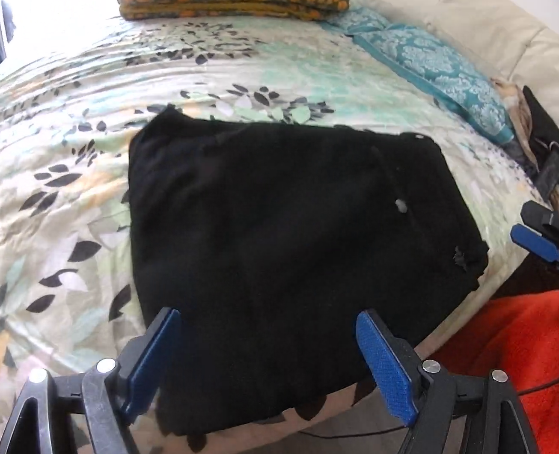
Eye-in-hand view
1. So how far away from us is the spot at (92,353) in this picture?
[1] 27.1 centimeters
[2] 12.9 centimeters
[2]
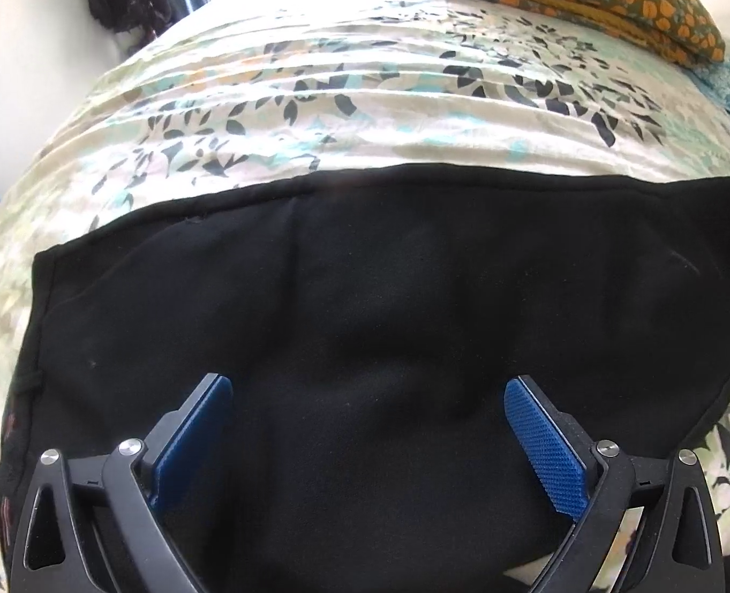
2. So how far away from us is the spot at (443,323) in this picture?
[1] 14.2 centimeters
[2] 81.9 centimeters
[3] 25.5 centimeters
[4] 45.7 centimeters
[1]
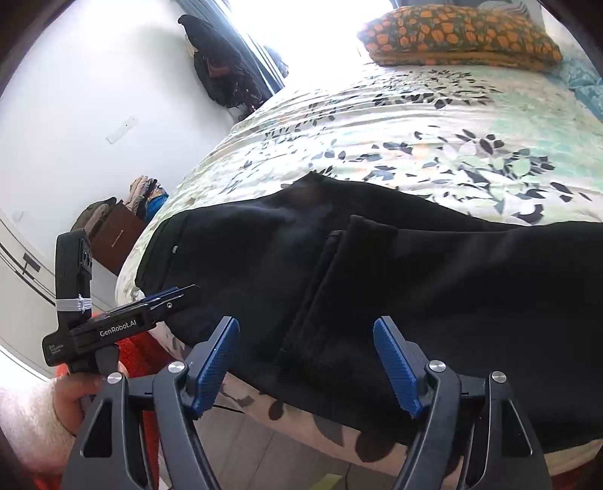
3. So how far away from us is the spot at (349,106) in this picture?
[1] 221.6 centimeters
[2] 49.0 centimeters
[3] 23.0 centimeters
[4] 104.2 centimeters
[2]
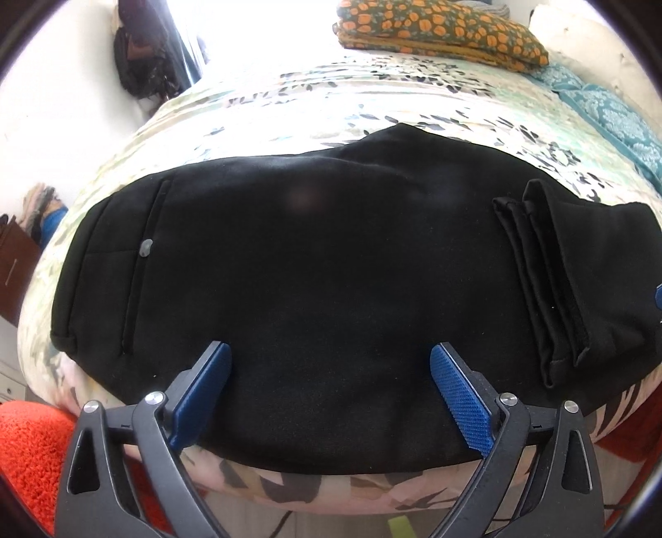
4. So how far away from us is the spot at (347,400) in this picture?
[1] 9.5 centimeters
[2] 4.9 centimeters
[1]
